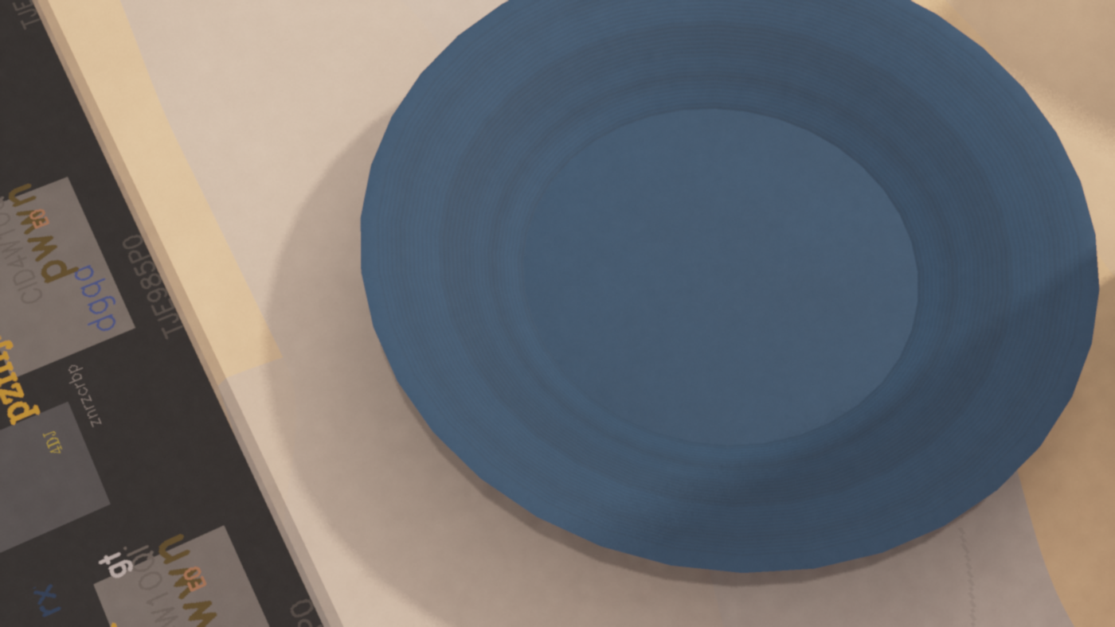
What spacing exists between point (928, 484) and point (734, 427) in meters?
0.039

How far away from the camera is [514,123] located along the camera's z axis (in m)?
0.338

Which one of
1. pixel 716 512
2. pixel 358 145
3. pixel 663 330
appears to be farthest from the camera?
pixel 358 145

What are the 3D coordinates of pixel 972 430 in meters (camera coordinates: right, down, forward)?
(0.076, 0.021, 0.299)

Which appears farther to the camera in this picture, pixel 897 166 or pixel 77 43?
pixel 77 43

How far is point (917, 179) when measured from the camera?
0.336 meters

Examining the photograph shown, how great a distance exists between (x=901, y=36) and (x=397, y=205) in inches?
4.43

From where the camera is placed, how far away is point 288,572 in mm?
1054

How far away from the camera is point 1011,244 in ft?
1.056

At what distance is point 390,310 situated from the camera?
0.306m

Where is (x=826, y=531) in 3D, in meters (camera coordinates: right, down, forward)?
(0.047, 0.038, 0.287)

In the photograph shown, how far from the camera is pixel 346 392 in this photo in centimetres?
31.8

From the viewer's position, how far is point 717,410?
0.313 metres

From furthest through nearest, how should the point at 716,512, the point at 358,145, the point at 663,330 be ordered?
the point at 358,145
the point at 663,330
the point at 716,512

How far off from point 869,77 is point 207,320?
14.6 cm

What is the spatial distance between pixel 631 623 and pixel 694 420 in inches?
1.62

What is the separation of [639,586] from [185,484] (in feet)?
2.722

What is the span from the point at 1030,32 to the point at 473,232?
0.138 m

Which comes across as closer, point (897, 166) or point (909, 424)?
point (909, 424)

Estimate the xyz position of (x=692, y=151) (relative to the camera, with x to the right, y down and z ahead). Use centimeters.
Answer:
(2.8, -3.4, 34.3)

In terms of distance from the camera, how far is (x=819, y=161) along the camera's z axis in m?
0.342

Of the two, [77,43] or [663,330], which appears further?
[77,43]

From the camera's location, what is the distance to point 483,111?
33.6 centimetres
